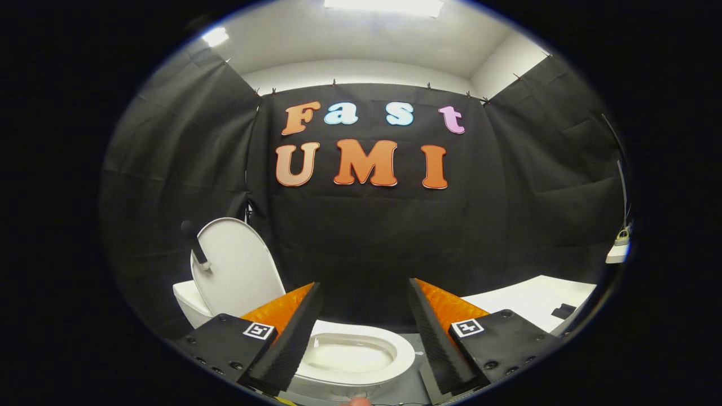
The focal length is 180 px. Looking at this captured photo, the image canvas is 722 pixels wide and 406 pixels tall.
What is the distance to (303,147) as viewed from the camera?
1131 millimetres

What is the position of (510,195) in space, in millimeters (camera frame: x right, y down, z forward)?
(1101, -92, 1053)

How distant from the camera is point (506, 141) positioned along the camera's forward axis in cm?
102.9

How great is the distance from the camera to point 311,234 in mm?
1158

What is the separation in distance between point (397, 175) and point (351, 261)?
2.328 ft

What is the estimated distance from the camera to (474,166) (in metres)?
1.097

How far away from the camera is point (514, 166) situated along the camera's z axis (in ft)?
3.326

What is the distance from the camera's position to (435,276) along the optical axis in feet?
3.649

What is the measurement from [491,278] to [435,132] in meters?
1.339

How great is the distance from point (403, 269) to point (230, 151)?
1.517 metres

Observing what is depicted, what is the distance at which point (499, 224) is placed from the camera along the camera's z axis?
106.4 centimetres

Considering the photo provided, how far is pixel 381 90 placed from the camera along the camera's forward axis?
1138mm

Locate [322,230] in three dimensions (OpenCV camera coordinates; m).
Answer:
(-0.281, 0.186, 1.150)

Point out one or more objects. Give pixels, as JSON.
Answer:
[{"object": "white table", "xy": [536, 299]}, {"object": "round knob", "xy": [194, 243]}, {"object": "white tank", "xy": [189, 301]}, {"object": "toilet lid", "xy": [237, 268]}]

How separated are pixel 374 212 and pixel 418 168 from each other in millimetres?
428
